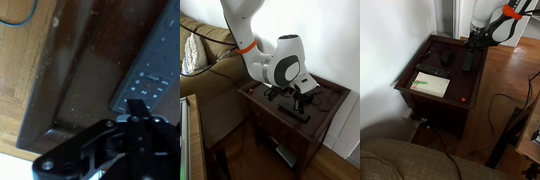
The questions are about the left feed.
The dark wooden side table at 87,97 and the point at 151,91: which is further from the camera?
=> The dark wooden side table at 87,97.
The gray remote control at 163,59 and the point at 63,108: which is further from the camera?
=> The point at 63,108.
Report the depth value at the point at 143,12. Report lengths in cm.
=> Roughly 16.2 cm.
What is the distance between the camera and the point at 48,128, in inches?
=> Roughly 9.1 in.
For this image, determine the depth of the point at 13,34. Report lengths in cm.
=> Roughly 86.8 cm.
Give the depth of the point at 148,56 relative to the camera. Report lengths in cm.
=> Roughly 16.2 cm.
